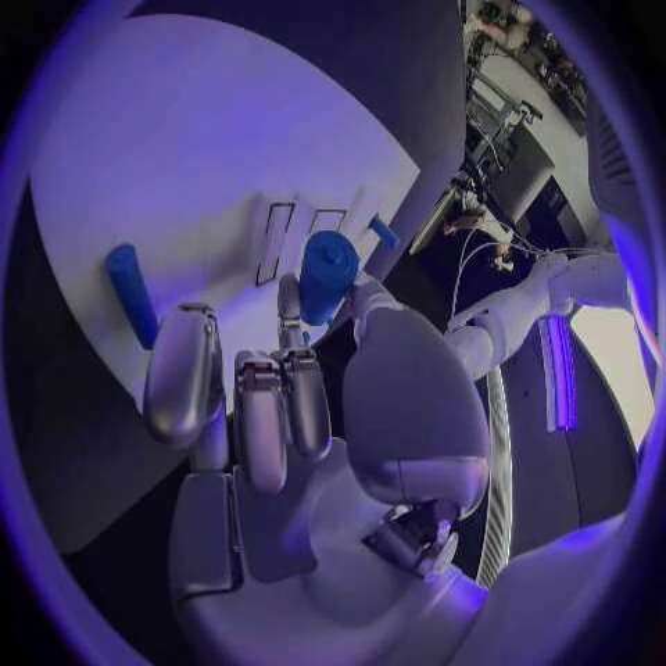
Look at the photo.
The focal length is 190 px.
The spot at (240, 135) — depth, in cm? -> The spot at (240, 135) sits about 6.3 cm away.
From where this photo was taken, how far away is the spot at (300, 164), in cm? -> The depth is 9.9 cm.
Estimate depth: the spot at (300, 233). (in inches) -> I'd estimate 4.9 in.
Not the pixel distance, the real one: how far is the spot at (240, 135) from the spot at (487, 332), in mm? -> Estimated: 403 mm.
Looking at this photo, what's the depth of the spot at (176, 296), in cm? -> It's roughly 9.1 cm from the lens.
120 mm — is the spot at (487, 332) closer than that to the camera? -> no
